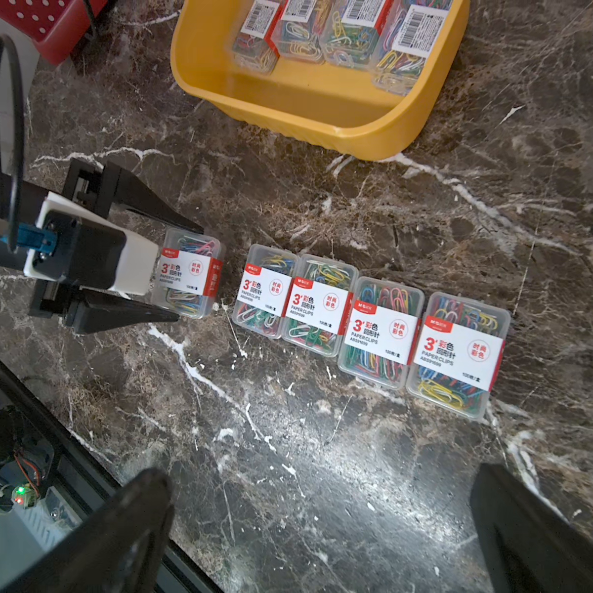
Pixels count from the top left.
You point straight at the shallow yellow plastic storage tub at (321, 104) after moving 0.00 metres left and 0.10 metres up.
